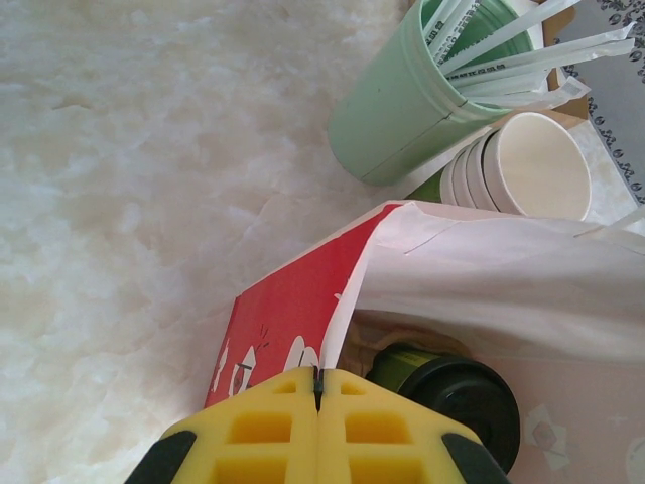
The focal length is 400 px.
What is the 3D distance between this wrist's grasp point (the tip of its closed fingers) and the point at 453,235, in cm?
9.0

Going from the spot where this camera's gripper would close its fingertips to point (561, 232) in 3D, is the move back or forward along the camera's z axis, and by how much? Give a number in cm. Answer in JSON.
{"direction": "forward", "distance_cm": 6.0}

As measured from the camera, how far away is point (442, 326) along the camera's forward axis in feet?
0.943

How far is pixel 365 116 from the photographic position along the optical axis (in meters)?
0.334

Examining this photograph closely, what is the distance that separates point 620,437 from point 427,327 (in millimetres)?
126

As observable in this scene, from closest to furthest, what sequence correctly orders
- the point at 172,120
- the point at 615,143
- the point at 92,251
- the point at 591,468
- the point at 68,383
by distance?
the point at 591,468 → the point at 68,383 → the point at 92,251 → the point at 172,120 → the point at 615,143

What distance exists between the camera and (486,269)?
0.190 m

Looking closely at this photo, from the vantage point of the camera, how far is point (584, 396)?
233 millimetres

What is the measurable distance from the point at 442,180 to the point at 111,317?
277 mm

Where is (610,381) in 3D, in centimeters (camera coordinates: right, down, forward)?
(16.8, 7.8, 22.3)

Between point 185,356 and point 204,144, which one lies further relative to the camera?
point 204,144

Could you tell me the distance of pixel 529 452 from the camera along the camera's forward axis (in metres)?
0.256

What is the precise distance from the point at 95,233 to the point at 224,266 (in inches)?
4.06

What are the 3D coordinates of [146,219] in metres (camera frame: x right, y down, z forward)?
(-0.139, -0.021, 0.324)

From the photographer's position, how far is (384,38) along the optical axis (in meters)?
0.452

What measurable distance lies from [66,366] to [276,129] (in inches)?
10.39

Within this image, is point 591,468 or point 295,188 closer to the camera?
point 591,468

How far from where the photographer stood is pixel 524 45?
299 mm

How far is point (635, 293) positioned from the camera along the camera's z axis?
17.6 cm

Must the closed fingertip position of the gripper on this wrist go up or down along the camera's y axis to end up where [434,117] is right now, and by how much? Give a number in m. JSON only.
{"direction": "up", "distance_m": 0.126}

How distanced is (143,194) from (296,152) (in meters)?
0.144

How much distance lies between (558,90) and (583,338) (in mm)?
143

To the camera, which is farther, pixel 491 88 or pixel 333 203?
pixel 333 203

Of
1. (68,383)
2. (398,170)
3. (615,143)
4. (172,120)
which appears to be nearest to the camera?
(68,383)

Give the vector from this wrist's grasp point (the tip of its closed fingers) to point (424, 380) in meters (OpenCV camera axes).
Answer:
(0.068, 0.051, 0.156)

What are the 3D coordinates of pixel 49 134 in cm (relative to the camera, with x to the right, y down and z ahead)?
(-21.1, -8.8, 31.1)

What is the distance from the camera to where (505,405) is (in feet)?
0.816
